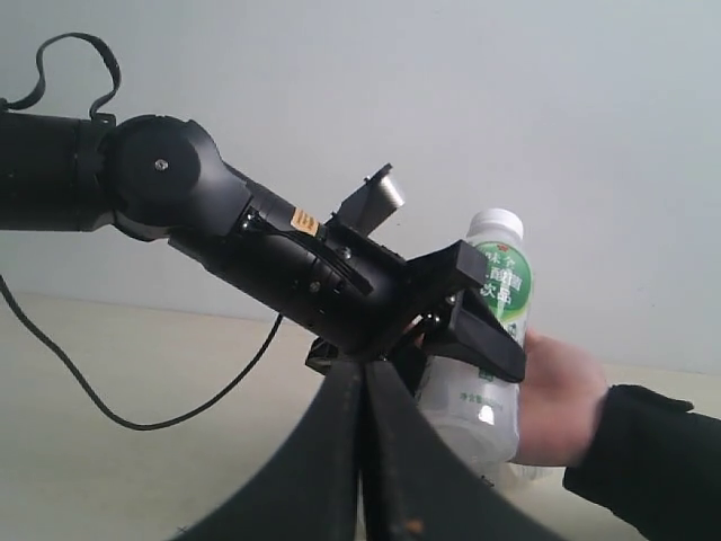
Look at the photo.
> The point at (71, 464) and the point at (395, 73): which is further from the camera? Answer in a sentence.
It's the point at (395, 73).
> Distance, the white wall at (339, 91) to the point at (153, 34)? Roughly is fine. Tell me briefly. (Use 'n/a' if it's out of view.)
approx 26 cm
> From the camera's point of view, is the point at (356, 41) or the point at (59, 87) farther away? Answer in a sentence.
The point at (59, 87) is farther.
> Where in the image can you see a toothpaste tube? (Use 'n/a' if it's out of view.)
n/a
